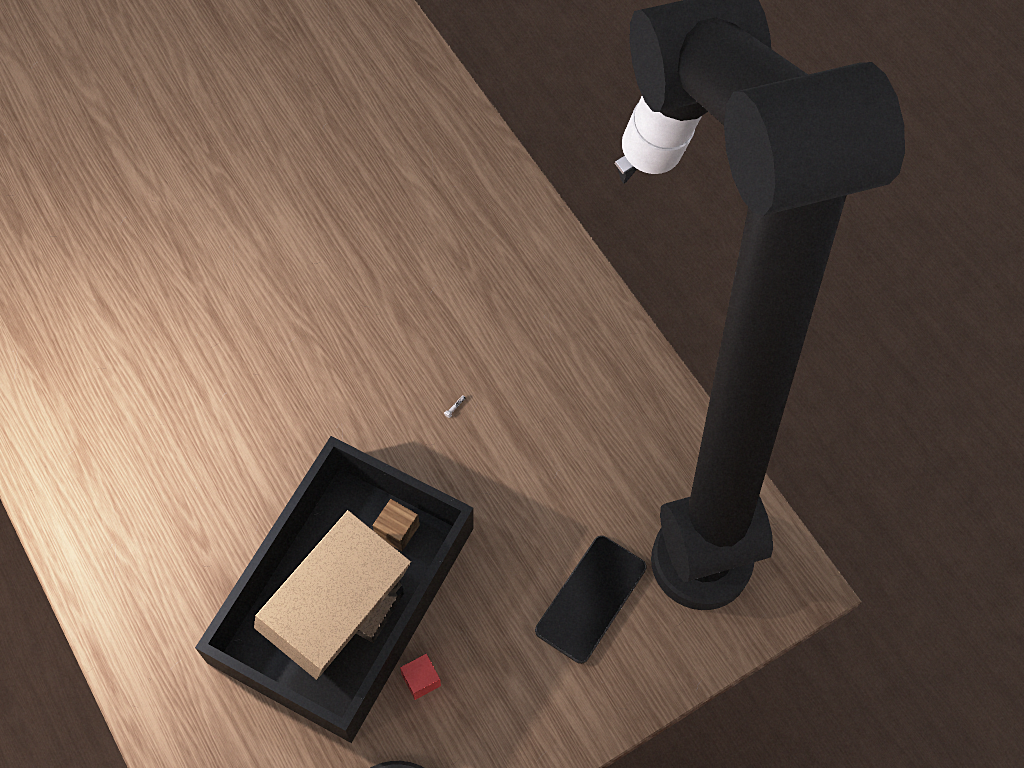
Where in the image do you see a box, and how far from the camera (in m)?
(331,594), 1.474 m

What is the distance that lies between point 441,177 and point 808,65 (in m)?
1.436

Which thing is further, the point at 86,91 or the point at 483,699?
the point at 86,91

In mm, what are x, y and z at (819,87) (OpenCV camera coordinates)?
(223, -215, 950)

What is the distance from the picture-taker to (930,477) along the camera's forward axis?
256.2cm

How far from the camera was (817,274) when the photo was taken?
3.546 ft

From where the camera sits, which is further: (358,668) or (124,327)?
(124,327)

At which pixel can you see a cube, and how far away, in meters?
(420, 676), 1.528 meters

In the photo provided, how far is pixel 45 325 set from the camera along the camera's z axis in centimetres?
175.7

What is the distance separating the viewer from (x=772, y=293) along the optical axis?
109.1cm

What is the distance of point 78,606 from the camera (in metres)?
1.591

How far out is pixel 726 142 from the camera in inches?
40.09

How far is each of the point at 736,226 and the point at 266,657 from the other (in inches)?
63.21

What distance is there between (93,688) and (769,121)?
1.067m

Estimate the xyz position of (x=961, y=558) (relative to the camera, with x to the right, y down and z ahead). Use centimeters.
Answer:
(85.6, 33.2, 249.1)

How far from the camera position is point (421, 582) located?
1.536 meters

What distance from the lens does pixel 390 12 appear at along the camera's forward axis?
2004 millimetres

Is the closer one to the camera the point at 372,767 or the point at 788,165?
the point at 788,165

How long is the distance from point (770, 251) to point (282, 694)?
779 millimetres
